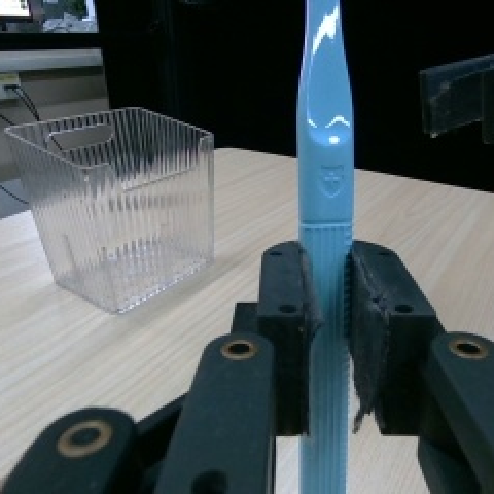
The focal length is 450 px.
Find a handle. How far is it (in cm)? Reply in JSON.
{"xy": [324, 256], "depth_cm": 8.8}
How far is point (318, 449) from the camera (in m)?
0.10
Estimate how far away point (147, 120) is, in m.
0.36
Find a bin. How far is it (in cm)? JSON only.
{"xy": [114, 206], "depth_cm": 27.0}
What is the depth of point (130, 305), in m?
0.31
